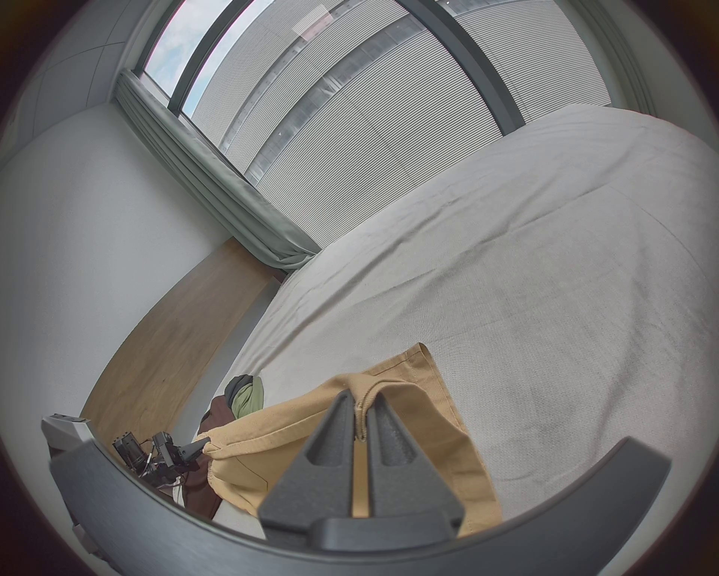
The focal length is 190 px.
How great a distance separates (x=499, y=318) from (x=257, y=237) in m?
1.277

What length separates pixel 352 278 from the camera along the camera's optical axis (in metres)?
0.528

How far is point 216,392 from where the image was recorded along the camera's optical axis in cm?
66.6

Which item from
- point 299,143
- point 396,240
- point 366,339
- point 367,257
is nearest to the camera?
point 366,339

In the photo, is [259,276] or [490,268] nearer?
[490,268]

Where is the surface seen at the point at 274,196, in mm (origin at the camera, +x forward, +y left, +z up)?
(1089, 526, 575)

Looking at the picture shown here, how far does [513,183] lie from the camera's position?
0.329 m

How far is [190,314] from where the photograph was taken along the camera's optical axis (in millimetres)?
783

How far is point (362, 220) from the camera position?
3.608 feet

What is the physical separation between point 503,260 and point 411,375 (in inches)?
8.05

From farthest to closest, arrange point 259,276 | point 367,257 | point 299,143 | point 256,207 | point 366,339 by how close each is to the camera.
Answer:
point 259,276
point 256,207
point 299,143
point 367,257
point 366,339

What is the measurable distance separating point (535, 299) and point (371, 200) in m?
0.995

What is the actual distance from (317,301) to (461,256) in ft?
1.447

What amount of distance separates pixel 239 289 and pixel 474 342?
3.963 feet

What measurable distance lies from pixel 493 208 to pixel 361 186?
80.4 centimetres

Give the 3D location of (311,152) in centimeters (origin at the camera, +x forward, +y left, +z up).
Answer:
(90.1, 25.7, 73.6)

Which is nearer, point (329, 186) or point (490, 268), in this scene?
point (490, 268)

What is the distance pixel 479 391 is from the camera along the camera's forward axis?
15.4 centimetres

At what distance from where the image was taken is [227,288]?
3.280 ft

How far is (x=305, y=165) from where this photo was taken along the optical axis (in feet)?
3.124

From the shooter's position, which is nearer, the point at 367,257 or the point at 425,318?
the point at 425,318

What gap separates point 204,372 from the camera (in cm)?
72.7

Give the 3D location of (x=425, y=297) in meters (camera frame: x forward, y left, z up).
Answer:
(0.300, -0.106, -0.013)
